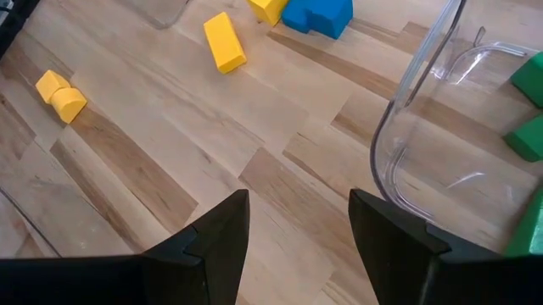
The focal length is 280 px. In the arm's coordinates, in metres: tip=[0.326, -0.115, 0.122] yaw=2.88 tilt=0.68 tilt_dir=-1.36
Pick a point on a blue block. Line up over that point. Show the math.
Blue block: pixel (325, 16)
Spot straight below the gripper: (345, 210)
Error right in the image ≈ -0.003 m
Error up in the image ≈ 0.163 m
Image right, in the arm's axes = (cos(yaw), sin(yaw)) = (cos(2.88), sin(2.88)) = (-0.966, 0.259)
Image up, in the arm's axes = (-sin(yaw), cos(yaw)) = (-0.259, -0.966)
Move = error right * image right + error up * image up = -0.003 * (-0.966, 0.259) + 0.163 * (-0.259, -0.966) = (-0.039, -0.158) m
New position = tip + move = (0.326, -0.115) + (-0.039, -0.158) = (0.287, -0.273) m
Distance to move = sqrt((-0.039)^2 + (-0.158)^2) = 0.163 m
Already lined up (within 0.02 m)? 0.163 >= 0.02, so no
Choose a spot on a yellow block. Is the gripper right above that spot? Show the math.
Yellow block: pixel (223, 41)
Spot straight below the gripper: (345, 210)
Error right in the image ≈ -0.111 m
Error up in the image ≈ 0.173 m
Image right, in the arm's axes = (cos(yaw), sin(yaw)) = (cos(2.88), sin(2.88)) = (-0.966, 0.259)
Image up, in the arm's axes = (-sin(yaw), cos(yaw)) = (-0.259, -0.966)
Move = error right * image right + error up * image up = -0.111 * (-0.966, 0.259) + 0.173 * (-0.259, -0.966) = (0.062, -0.196) m
New position = tip + move = (0.326, -0.115) + (0.062, -0.196) = (0.388, -0.311) m
Distance to move = sqrt(0.062^2 + (-0.196)^2) = 0.206 m
Lined up (within 0.02 m)? 0.206 >= 0.02, so no
